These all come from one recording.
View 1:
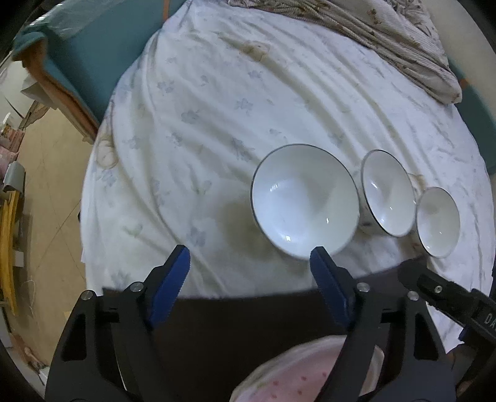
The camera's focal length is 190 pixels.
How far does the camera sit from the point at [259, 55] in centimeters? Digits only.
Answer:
27.9
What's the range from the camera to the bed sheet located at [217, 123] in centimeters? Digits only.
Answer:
23.4
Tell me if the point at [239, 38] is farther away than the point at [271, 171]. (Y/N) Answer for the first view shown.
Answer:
Y
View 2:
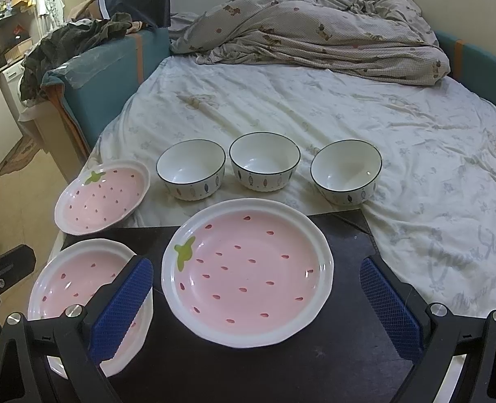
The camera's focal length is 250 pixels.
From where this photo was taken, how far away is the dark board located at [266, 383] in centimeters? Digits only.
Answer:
20.8
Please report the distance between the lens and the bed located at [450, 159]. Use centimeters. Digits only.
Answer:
40.4
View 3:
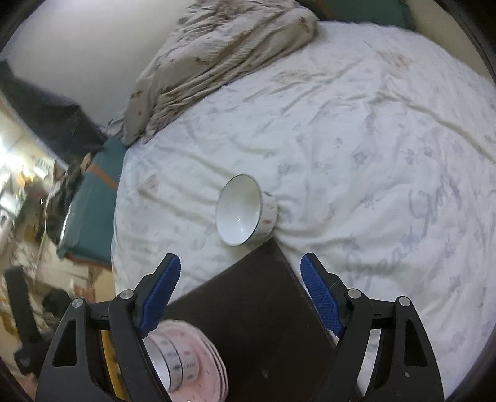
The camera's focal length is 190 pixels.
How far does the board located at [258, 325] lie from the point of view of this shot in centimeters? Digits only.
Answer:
24.7
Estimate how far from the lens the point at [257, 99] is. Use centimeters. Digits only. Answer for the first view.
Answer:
25.3
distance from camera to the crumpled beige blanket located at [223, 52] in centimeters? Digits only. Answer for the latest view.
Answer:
61.9
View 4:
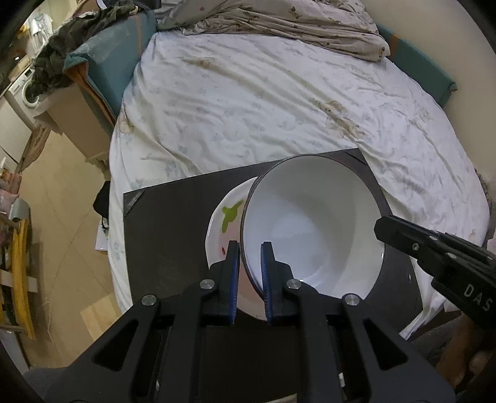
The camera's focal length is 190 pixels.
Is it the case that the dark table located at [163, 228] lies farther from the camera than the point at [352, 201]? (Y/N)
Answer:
Y
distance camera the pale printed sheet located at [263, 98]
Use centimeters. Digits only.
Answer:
41.5
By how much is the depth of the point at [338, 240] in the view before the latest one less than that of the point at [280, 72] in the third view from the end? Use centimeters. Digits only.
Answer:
58.8
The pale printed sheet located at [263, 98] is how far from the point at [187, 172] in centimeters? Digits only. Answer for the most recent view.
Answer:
26.0
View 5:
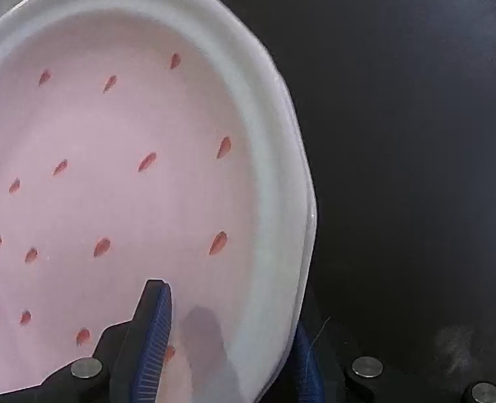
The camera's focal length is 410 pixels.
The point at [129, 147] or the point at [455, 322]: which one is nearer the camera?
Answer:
point at [455, 322]
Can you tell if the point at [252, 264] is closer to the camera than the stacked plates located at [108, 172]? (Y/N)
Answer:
Y
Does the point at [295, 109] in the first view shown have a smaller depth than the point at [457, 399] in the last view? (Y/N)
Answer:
N
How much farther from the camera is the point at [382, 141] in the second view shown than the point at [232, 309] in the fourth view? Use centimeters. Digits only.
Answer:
39.0
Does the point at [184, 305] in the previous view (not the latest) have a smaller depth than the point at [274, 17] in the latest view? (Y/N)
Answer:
Y
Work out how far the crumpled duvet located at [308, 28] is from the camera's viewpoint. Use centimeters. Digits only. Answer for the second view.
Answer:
80.8
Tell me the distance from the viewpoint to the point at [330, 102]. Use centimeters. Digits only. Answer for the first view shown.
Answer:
26.9
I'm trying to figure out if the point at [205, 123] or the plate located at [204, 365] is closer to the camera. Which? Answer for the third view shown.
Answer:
plate located at [204, 365]
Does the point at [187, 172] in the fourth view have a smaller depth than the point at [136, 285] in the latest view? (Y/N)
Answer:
N
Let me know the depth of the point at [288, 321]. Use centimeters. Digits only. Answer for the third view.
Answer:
22.6
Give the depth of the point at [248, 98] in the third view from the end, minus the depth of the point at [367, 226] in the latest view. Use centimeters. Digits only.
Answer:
38.1
